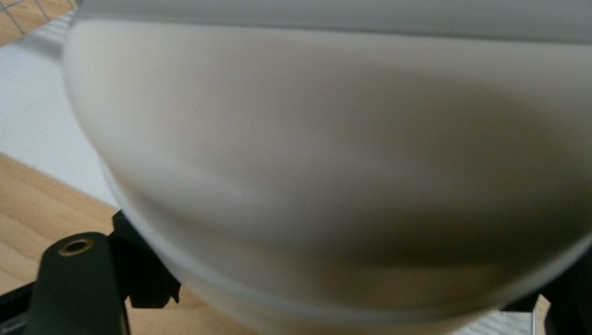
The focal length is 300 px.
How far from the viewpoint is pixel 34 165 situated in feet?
0.566

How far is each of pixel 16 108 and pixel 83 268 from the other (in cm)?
21.2

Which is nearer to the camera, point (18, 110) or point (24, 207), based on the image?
point (24, 207)

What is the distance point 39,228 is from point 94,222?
0.095ft

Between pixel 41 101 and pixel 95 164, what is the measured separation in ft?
0.266

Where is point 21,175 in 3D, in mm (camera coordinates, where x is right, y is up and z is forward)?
(-170, -5, 187)

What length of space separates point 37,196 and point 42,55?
5.21 inches

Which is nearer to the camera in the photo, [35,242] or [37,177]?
[35,242]

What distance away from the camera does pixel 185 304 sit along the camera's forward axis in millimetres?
135

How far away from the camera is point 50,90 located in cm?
21.3

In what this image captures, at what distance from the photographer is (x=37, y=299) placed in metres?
0.053

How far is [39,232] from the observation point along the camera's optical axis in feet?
0.537

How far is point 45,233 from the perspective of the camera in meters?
0.163

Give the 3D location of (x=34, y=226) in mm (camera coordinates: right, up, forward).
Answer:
(-144, -33, 166)

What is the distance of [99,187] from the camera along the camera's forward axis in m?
0.162

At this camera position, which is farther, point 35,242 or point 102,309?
point 35,242

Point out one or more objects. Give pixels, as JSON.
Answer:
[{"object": "white bowl", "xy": [335, 161]}]

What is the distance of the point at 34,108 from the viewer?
0.202 metres
